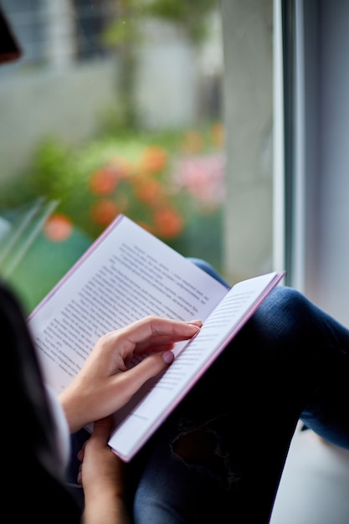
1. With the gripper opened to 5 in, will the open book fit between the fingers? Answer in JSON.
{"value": false}
